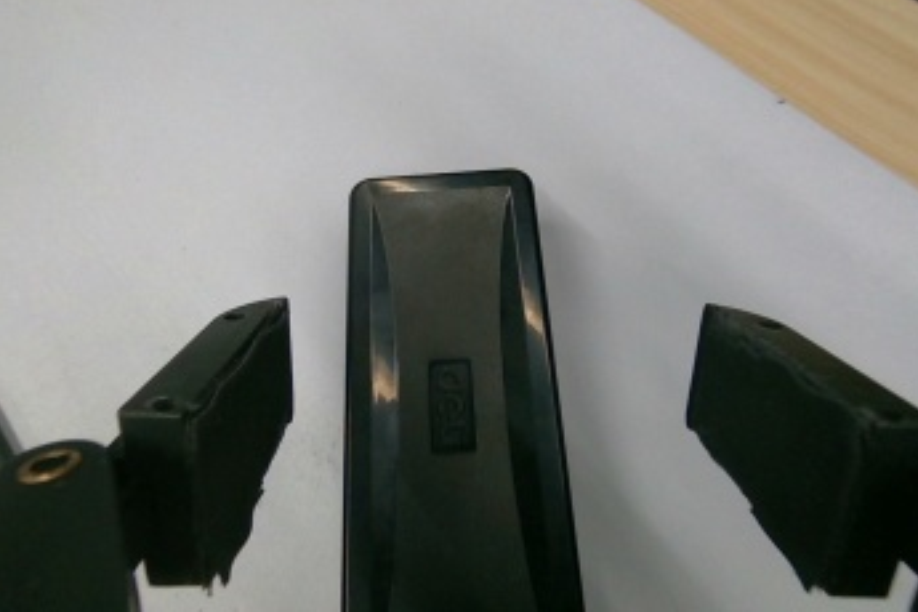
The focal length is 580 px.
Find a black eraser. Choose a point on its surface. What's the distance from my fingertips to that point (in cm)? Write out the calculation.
Where the fingertips would meet: pixel (478, 326), depth ≈ 11.2 cm
Black eraser: pixel (456, 373), depth ≈ 13.4 cm
Forward = object depth - fingertip depth = 13.4 - 11.2 = 2.2 cm
Right of the fingertips ≈ -0.3 cm
Down from the fingertips ≈ 1.2 cm
Distance = √(forward² + right² + down²) = √(2.2² + (-0.3)² + 1.2²) = 2.5 cm
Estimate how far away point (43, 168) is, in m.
0.203
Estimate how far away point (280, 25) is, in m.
0.221
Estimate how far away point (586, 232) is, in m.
0.177
